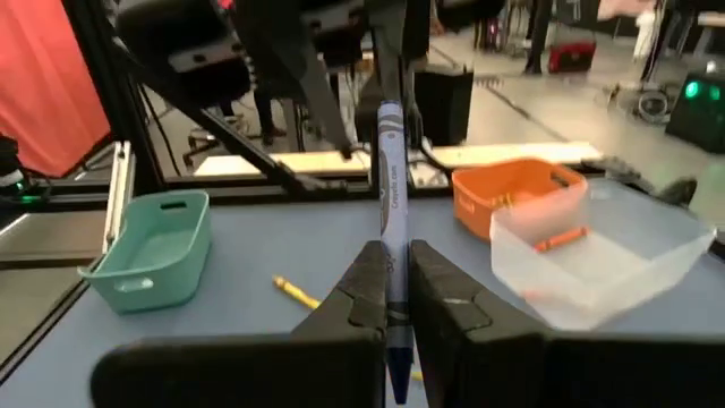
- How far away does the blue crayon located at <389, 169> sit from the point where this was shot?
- 11.7 cm.
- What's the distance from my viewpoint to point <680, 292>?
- 37.4 cm.
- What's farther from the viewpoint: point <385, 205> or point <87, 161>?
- Point <87, 161>.
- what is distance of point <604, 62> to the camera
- 432.8 cm.
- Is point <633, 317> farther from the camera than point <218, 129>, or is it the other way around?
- Point <218, 129>.
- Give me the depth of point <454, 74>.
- 258.2 cm.
